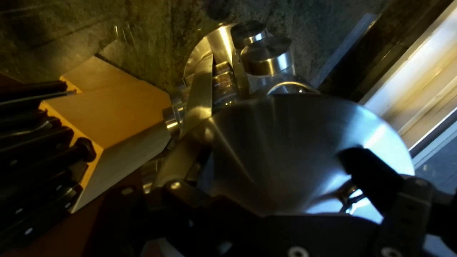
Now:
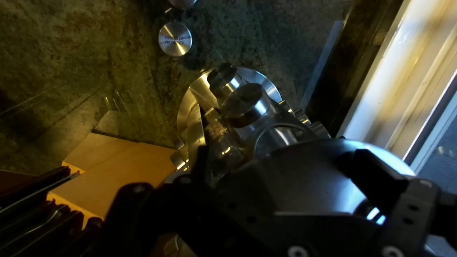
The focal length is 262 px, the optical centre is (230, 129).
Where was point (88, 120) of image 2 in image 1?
[94, 42]
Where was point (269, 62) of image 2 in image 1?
[293, 34]
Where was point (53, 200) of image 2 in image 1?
[45, 110]
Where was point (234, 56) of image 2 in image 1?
[259, 17]
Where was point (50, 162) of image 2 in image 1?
[46, 75]
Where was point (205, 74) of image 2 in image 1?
[225, 27]
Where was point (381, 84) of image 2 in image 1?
[395, 87]
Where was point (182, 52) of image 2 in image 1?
out of view
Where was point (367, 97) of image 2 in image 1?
[377, 96]
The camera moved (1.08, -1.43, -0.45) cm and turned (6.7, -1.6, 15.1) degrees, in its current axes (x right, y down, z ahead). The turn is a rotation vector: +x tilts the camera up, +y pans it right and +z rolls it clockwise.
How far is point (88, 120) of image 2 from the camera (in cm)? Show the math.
In image 1: (94, 42)
Lens distortion: small
Without the rotation = (94, 42) rotated by (-6.7, 1.6, -15.1) degrees = (93, 111)
Disparity in y = 111 - 120 = -9 px, too small to triangulate
Depth by eye ≈ 45.7 cm
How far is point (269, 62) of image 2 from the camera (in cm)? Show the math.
In image 1: (293, 34)
Lens distortion: small
Without the rotation = (293, 34) rotated by (-6.7, 1.6, -15.1) degrees = (276, 53)
Disparity in y = 53 - 62 = -9 px, too small to triangulate
Depth by eye ≈ 46.7 cm
